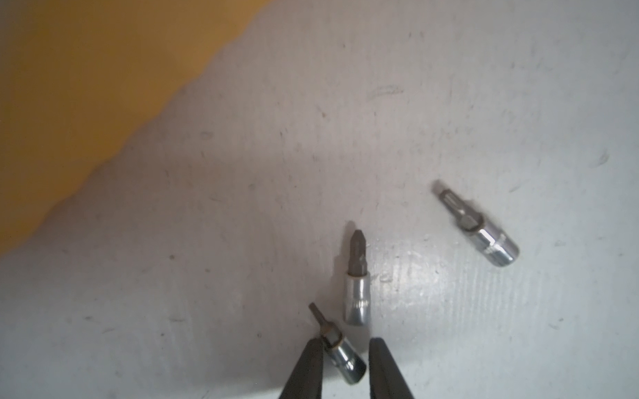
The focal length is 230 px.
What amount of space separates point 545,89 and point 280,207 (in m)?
0.111

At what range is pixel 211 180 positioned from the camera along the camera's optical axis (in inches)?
3.20

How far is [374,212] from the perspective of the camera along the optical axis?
89 mm

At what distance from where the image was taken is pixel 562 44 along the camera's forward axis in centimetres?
8.7

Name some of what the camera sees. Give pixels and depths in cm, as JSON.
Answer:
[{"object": "white desktop", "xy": [450, 98], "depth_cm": 8.6}]

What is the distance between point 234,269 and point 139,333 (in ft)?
0.137

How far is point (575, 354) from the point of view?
0.364 feet

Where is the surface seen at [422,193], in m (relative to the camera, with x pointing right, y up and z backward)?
(0.041, 0.002, -0.090)

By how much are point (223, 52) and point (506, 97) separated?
10.3cm

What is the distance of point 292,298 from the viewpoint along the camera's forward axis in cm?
9.1

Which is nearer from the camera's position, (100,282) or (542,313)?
(100,282)

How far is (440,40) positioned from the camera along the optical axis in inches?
3.24

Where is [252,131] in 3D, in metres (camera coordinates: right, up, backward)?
(-0.022, 0.021, -0.080)

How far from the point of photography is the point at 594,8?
0.283 ft

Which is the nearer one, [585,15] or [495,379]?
[585,15]

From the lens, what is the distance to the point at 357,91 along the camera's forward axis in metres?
0.082

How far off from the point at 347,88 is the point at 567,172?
100 millimetres
